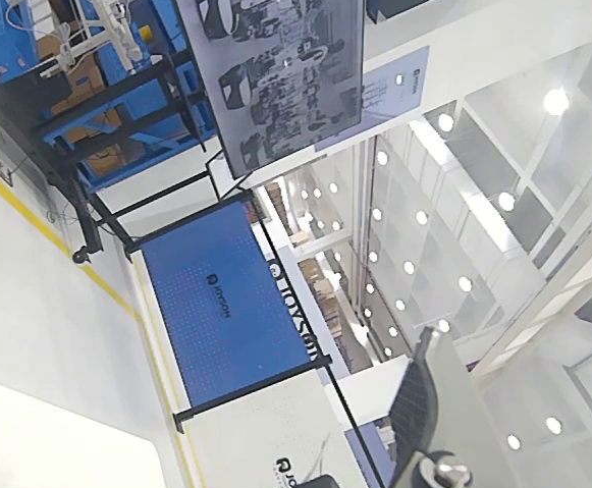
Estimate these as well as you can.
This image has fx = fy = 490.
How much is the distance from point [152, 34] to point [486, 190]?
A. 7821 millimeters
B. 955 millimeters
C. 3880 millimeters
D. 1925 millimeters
C
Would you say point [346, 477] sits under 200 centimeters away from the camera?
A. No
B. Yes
A
